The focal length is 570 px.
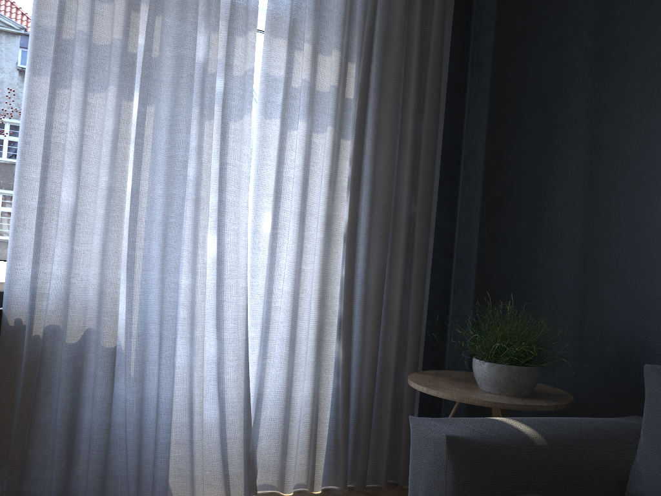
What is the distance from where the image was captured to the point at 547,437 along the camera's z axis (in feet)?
5.24

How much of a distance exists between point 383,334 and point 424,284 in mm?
311

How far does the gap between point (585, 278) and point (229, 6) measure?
1.83 metres

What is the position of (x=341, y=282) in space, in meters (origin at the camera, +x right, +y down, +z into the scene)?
(0.05, 0.12, 2.62)

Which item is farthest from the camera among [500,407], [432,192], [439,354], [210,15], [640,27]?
[439,354]

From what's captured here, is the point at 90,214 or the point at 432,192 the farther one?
the point at 432,192

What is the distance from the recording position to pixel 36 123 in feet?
6.99

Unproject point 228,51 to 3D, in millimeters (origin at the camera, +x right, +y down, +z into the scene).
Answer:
(-420, -847, 2365)

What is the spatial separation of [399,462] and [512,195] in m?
1.37

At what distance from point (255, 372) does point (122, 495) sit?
0.70 m

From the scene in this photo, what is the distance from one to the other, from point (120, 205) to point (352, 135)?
3.51 ft

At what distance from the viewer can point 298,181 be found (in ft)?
8.33

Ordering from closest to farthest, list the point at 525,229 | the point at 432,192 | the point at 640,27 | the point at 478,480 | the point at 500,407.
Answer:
the point at 478,480
the point at 500,407
the point at 640,27
the point at 525,229
the point at 432,192

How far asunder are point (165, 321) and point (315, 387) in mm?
737

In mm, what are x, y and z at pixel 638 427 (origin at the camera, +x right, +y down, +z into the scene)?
(937, 519, 1740)

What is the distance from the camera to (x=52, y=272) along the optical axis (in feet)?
7.10

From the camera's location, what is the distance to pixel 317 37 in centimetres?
253

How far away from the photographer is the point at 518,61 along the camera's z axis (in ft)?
8.91

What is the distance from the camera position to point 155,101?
2.27 meters

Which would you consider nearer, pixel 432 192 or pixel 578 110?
pixel 578 110

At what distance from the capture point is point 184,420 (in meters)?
2.31

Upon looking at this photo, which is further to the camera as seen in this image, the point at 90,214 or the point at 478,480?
the point at 90,214

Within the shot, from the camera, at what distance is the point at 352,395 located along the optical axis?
2.61 meters
